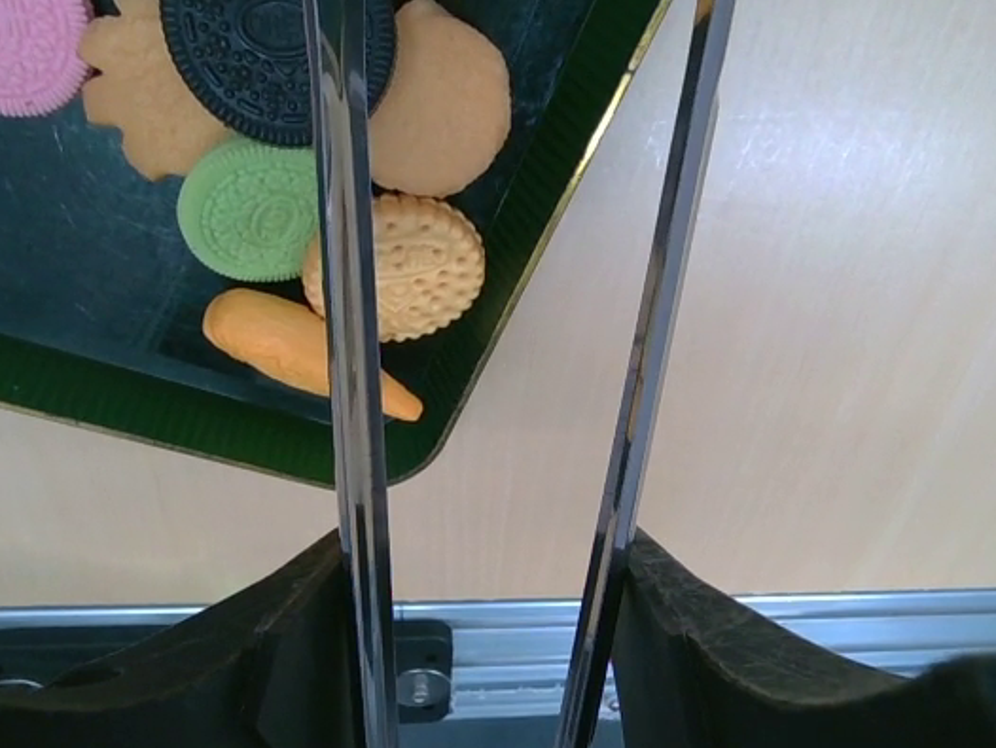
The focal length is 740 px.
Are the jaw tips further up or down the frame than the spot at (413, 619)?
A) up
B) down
A
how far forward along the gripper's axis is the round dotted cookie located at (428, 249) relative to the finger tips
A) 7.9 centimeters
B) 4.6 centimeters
A
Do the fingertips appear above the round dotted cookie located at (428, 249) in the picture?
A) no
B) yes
A
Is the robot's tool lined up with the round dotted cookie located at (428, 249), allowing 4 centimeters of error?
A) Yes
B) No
A
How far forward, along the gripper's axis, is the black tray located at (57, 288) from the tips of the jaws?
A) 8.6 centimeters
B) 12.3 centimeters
A
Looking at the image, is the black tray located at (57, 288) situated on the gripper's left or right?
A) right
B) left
B
